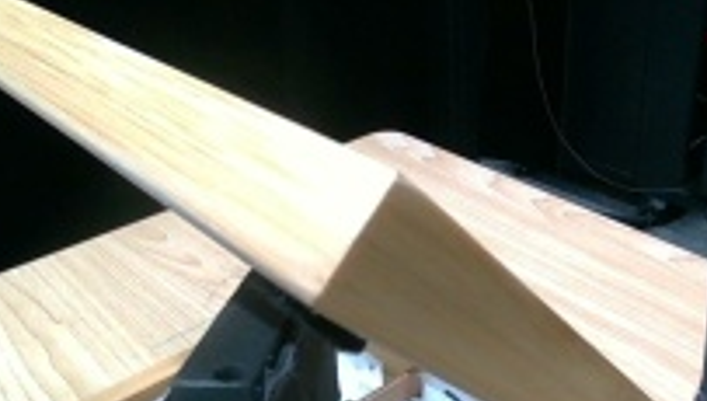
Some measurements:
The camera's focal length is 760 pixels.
**Question:** Which of these is closer to the viewer: the spot at (x=8, y=381) or the spot at (x=36, y=291)?
**Answer:** the spot at (x=8, y=381)

**Question:** does the spot at (x=381, y=15) sit closer to the lens than the spot at (x=74, y=319) does
**Answer:** nope

**Question:** So how far is the spot at (x=381, y=15) from the spot at (x=74, y=319) (m)?
**Answer:** about 1.070 meters

**Question:** The spot at (x=538, y=144) closer than the spot at (x=161, y=15)?
**Answer:** nope

**Question:** What depth would a depth sensor at the camera report for the spot at (x=217, y=399) (m)?
**Answer:** about 0.069 meters

**Question:** Could you work out the distance between the spot at (x=161, y=15) and the spot at (x=36, y=291) (m)?
**Answer:** about 0.696 meters

